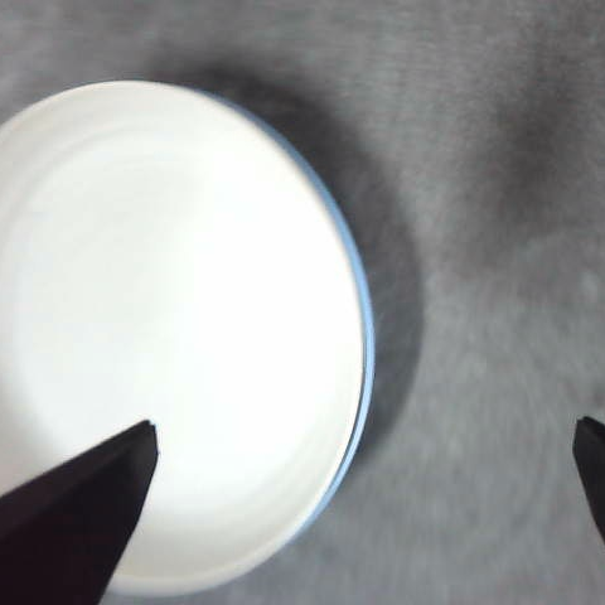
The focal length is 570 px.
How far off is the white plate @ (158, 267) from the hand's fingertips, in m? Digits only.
0.158
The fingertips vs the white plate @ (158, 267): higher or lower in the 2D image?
lower
